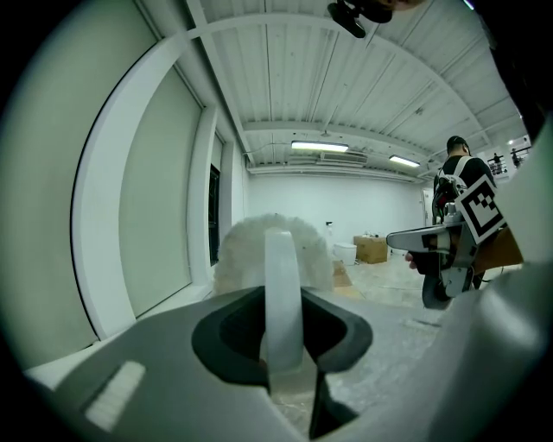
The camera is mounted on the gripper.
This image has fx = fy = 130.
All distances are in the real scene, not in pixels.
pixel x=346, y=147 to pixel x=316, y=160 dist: 89.7 centimetres
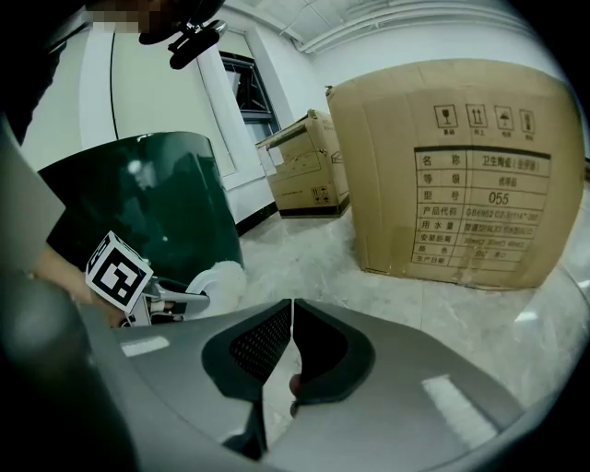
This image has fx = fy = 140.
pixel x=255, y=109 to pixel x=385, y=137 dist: 188.7 centimetres
